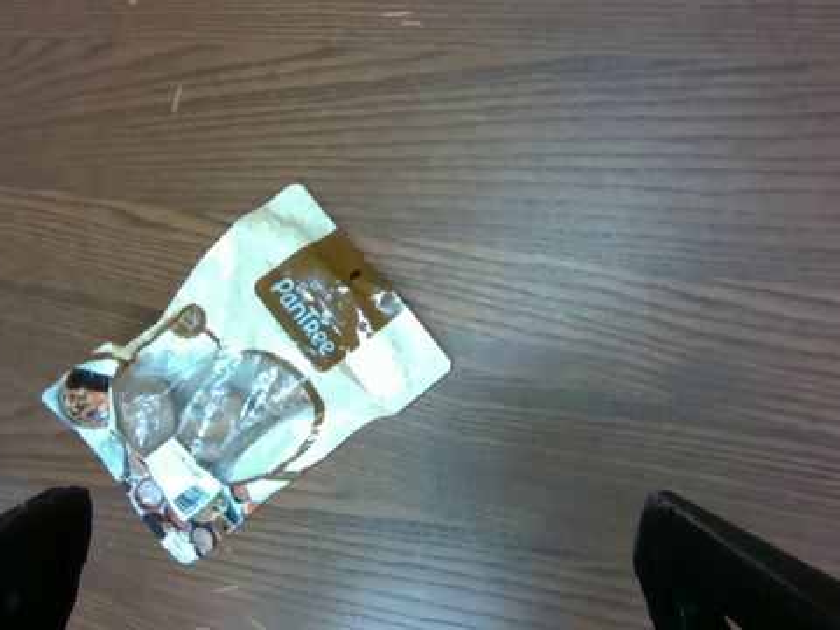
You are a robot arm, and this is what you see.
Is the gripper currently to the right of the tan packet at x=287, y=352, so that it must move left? Yep.
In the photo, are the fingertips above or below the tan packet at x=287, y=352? Below.
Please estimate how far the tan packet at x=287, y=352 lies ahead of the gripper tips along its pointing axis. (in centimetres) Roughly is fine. About 23 centimetres.
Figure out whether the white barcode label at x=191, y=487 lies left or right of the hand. Left.
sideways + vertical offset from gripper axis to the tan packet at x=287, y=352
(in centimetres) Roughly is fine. Left by 4 centimetres, then down by 9 centimetres.
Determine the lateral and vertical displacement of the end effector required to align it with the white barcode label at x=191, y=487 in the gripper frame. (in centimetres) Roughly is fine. Left by 11 centimetres, then down by 18 centimetres.
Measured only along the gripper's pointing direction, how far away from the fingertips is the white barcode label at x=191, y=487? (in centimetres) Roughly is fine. About 21 centimetres.
